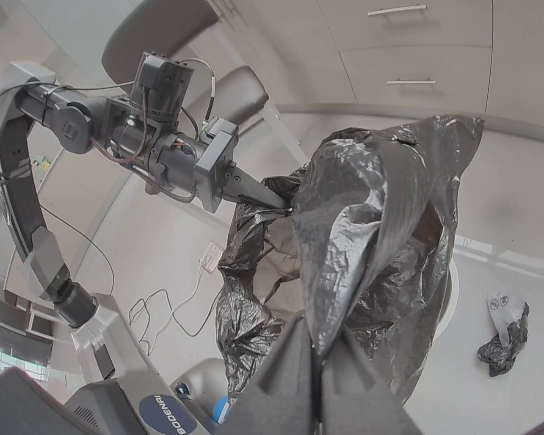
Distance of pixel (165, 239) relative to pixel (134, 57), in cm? about 92.9cm
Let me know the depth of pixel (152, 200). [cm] about 159.9cm
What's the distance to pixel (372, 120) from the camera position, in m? about 0.784m
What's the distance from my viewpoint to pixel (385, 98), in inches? about 24.2in
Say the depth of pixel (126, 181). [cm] about 230.3cm
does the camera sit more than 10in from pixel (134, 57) yes
